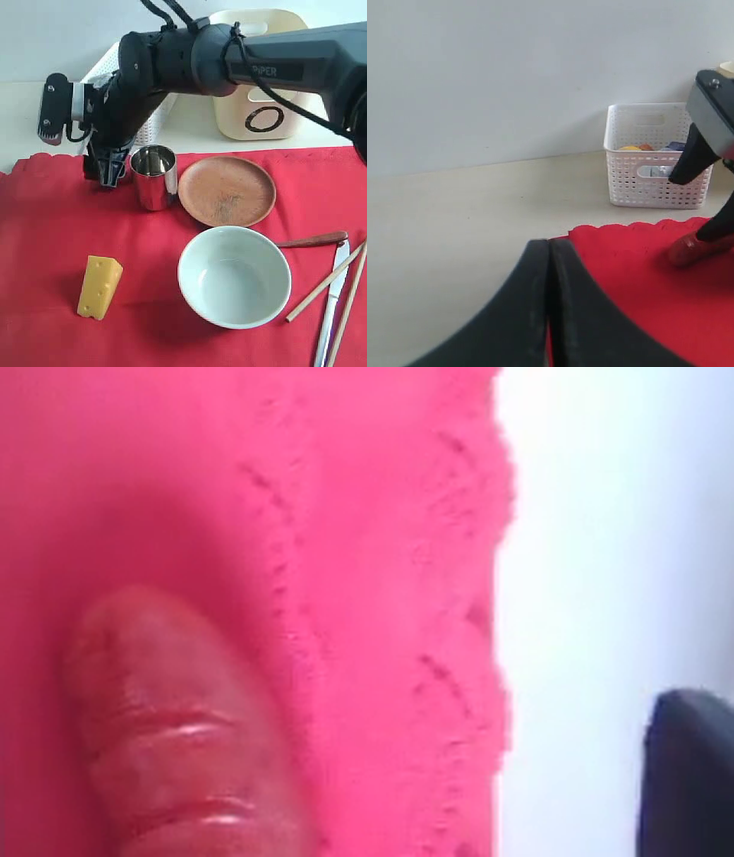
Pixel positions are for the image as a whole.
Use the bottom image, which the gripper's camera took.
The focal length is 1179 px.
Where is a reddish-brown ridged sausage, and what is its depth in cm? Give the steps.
Position in the image: (183, 840)
Edge pixels: (116, 854), (310, 811)
Apparent size = sqrt((310 - 116)**2 + (854 - 811)**2) = 199 px
Physical size ~ 2.8 cm
Distance = focal length * physical size / apparent size = 1179 * 2.8 / 199 = 16.6 cm
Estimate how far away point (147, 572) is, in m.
0.186
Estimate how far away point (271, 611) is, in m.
0.191
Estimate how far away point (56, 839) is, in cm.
17.7
